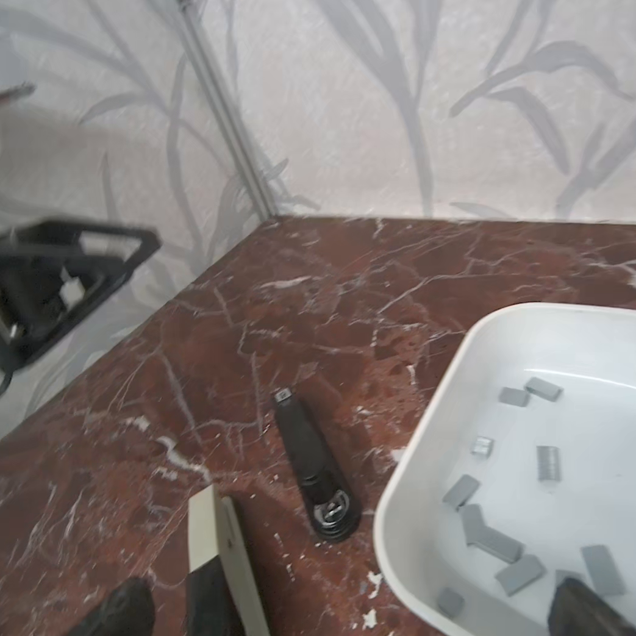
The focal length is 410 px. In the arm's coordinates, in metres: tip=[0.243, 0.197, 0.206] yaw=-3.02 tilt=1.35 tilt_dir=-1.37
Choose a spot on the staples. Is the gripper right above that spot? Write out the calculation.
Staples: pixel (550, 463)
Where the gripper would land: below the image
Offset right in the image ≈ 0.099 m
Offset up in the image ≈ 0.151 m
Image right, in the arm's axes = (cos(yaw), sin(yaw)) = (cos(-3.02), sin(-3.02)) = (-0.993, -0.121)
Image up, in the arm's axes = (-sin(yaw), cos(yaw)) = (0.121, -0.993)
Move = offset right * image right + offset up * image up = 0.099 * (-0.993, -0.121) + 0.151 * (0.121, -0.993) = (-0.080, -0.162) m
New position = tip + move = (0.243, 0.197) + (-0.080, -0.162) = (0.163, 0.035) m
Distance to move = sqrt((-0.080)^2 + (-0.162)^2) = 0.181 m
Lined up (within 0.02 m)? 0.181 >= 0.02, so no
